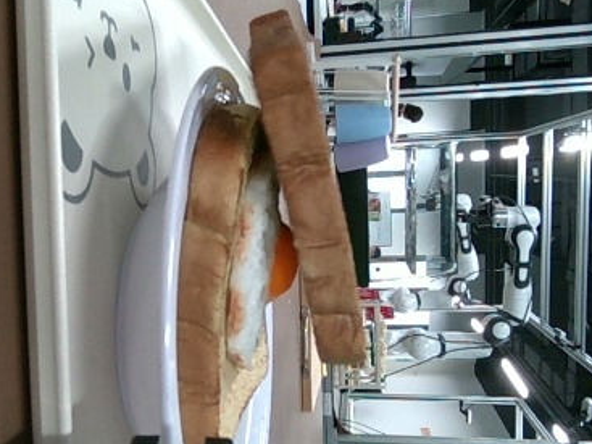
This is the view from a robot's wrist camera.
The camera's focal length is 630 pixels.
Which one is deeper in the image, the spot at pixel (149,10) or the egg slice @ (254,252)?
The spot at pixel (149,10)
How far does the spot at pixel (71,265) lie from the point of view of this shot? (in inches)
7.4 inches
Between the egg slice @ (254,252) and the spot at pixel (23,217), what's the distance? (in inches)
3.3 inches
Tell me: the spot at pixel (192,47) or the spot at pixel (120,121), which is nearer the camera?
The spot at pixel (120,121)
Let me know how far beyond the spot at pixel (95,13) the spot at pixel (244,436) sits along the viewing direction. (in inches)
3.1 inches
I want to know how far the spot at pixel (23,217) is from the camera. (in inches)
6.4 inches
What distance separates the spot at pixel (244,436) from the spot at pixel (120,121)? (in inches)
6.3 inches
